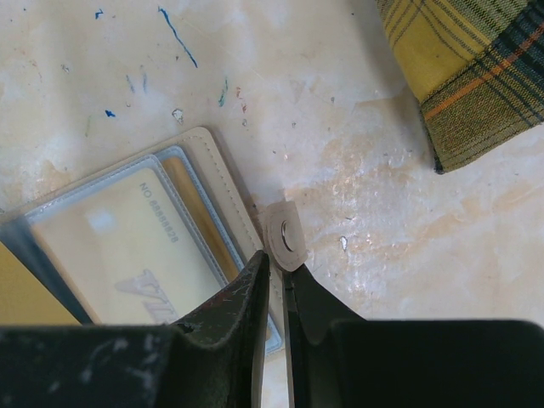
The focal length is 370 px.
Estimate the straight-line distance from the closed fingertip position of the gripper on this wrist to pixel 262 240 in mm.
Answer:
10

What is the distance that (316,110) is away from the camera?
0.14 metres

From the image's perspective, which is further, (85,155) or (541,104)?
(85,155)

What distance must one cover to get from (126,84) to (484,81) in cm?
12.3

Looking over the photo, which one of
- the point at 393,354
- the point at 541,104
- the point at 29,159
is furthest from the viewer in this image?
the point at 29,159

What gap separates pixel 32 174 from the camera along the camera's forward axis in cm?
14.6

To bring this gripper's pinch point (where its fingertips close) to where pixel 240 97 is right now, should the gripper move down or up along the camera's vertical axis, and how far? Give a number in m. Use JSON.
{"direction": "up", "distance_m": 0.063}

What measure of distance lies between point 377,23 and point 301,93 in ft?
0.13

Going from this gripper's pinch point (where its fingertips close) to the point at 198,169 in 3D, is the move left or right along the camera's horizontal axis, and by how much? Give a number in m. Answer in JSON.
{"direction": "left", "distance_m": 0.031}

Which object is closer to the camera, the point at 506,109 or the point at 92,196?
the point at 506,109

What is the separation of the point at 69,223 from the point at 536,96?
16.4 cm

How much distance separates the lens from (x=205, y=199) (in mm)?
149

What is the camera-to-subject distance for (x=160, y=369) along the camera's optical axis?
0.112ft

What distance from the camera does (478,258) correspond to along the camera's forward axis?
16.0cm

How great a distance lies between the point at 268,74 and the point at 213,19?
28mm

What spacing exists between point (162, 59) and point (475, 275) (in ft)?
0.53

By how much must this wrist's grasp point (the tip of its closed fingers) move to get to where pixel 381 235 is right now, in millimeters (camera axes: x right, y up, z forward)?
(45, 8, 7)

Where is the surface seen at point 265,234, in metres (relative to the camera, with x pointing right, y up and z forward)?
(-0.002, -0.012, 0.150)

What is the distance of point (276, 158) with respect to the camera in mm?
148

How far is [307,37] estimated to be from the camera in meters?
0.14

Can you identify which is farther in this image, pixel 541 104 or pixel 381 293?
pixel 381 293

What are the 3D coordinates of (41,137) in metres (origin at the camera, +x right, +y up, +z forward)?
(-0.089, 0.026, 0.144)

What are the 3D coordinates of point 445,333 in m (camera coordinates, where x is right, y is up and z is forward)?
(0.016, -0.012, 0.033)

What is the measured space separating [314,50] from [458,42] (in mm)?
56

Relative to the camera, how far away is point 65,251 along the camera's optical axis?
0.489 feet

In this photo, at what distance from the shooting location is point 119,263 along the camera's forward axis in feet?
0.49

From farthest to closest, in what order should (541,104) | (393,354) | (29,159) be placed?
(29,159), (541,104), (393,354)
